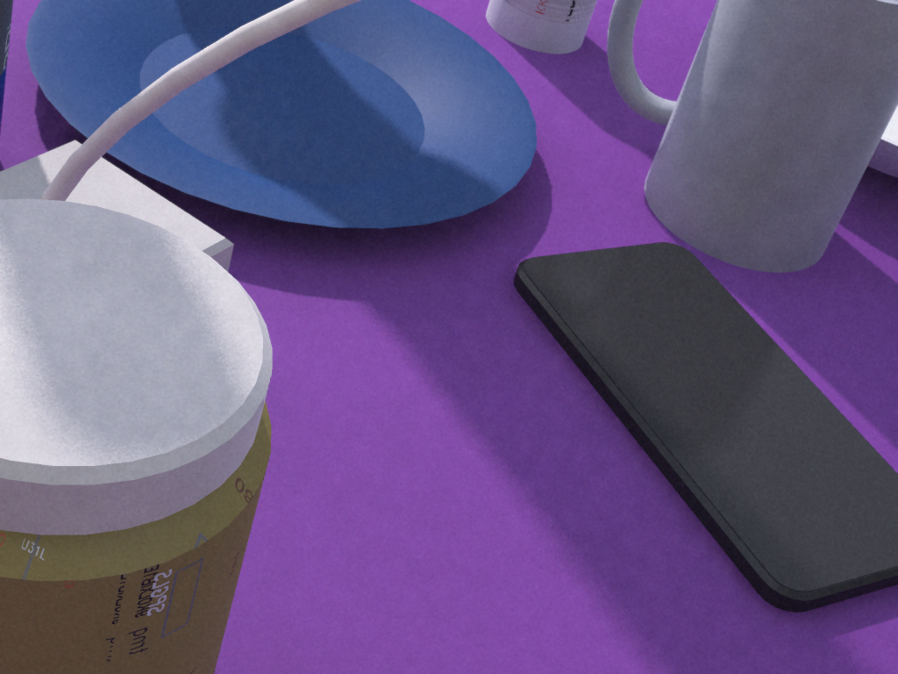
### How far from the camera would you say the phone @ (725,419) is?
484 millimeters

### What's the distance to the plate @ (296,107) from the camera position?
572 millimeters

### camera to the spot at (676,69) distance pls
690 millimeters

### The spot at (323,142) or the spot at (268,360): which one is farther away from the camera?
the spot at (323,142)

### Please identify which of the spot at (636,369) and the spot at (0,361) is nearest the camera.
the spot at (0,361)

### Tell me: the spot at (310,34) or the spot at (646,318), which is nearer the camera?
the spot at (646,318)

